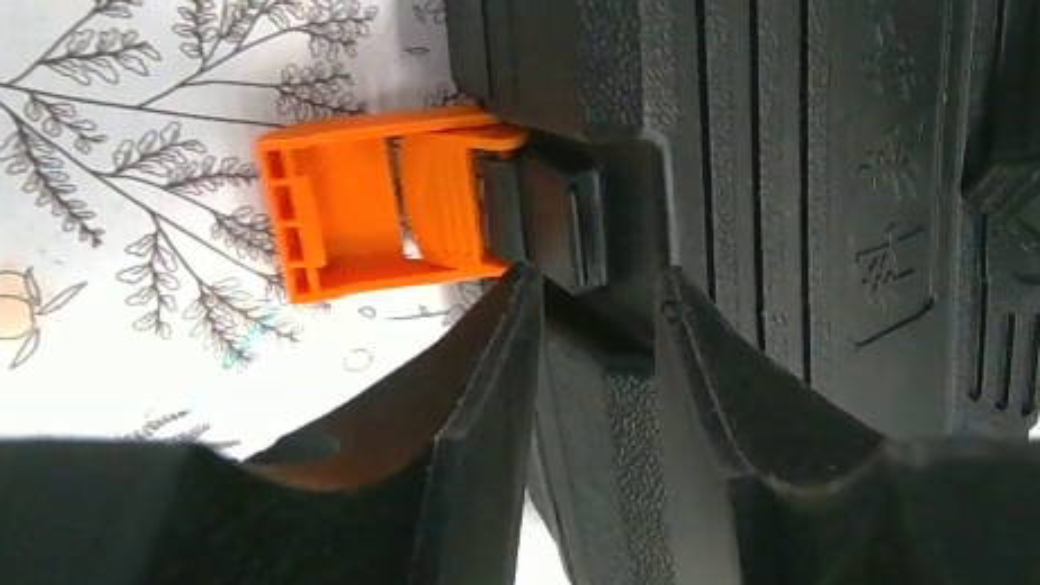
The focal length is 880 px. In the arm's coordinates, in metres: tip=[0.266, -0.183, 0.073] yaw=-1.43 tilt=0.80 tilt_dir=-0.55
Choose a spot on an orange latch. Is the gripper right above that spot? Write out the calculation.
Orange latch: at (368, 187)
Going straight down, the gripper lands at: (547, 251)
Offset right in the image ≈ -0.021 m
Offset up in the image ≈ 0.007 m
Image right, in the arm's axes = (cos(yaw), sin(yaw)) = (cos(-1.43), sin(-1.43)) = (0.140, -0.990)
Image up, in the arm's axes = (-sin(yaw), cos(yaw)) = (0.990, 0.140)
Move = offset right × image right + offset up × image up = -0.021 × (0.140, -0.990) + 0.007 × (0.990, 0.140) = (0.004, 0.022) m
New position = tip + move = (0.266, -0.183) + (0.004, 0.022) = (0.270, -0.161) m
Length of the move = √(0.004² + 0.022²) = 0.022 m
Lined up (within 0.02 m)? 0.022 ≥ 0.02, so no
